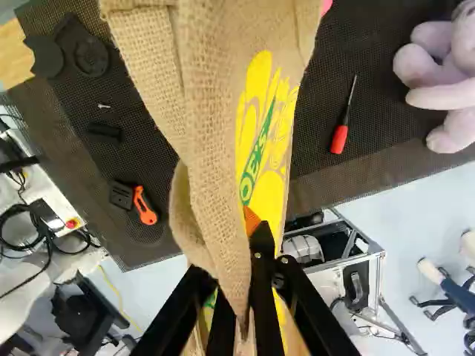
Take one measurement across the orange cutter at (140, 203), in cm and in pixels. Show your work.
True size ≈ 9.9 cm
Endpoints: (133, 189), (151, 224)
Apparent size = √((151 − 133)² + (224 − 189)²) = 39 px
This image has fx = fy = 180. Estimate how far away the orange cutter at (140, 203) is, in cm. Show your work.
Distance from the camera = focal length × true size / apparent size = 180 × 9.9 / 39 = 45.7 cm
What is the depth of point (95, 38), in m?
0.321
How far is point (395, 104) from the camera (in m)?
0.408
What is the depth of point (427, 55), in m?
0.328
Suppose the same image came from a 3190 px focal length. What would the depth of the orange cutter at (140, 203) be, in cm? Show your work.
Distance from the camera = focal length × true size / apparent size = 3190 × 9.9 / 39 = 809.8 cm
